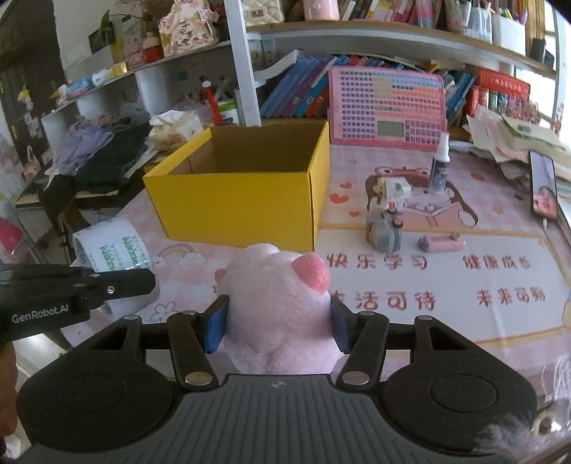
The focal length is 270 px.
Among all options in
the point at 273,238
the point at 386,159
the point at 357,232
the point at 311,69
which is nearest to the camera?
the point at 273,238

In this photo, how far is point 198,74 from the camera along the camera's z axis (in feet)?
2.909

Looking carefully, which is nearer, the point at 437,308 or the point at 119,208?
the point at 437,308

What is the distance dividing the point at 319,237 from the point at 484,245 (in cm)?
26.6

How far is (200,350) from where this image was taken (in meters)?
0.069

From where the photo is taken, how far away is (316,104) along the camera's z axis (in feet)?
2.271

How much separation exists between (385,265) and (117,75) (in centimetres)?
104.4

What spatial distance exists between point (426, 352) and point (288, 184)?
0.249 meters

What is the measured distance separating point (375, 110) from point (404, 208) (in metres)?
0.335

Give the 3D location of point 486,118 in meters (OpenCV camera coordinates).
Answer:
(0.596, -0.338, 0.519)

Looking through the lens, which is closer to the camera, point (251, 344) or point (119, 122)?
point (251, 344)

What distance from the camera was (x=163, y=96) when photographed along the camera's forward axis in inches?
33.79

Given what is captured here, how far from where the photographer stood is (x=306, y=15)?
1.589 feet

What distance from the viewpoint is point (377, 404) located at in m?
0.046

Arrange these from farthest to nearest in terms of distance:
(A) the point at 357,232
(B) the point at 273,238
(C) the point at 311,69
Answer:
(C) the point at 311,69
(A) the point at 357,232
(B) the point at 273,238

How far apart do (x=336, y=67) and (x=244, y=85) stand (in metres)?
0.249

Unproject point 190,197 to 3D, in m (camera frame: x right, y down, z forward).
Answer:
(-0.113, -0.054, 0.335)

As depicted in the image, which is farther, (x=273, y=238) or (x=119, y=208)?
(x=119, y=208)

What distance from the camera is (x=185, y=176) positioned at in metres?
0.317

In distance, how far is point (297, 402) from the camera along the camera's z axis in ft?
0.160

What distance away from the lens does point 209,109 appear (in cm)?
72.0

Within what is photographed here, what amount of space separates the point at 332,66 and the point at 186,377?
29.05 inches

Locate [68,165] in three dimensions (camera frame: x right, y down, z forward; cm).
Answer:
(-66.2, -23.0, 63.4)
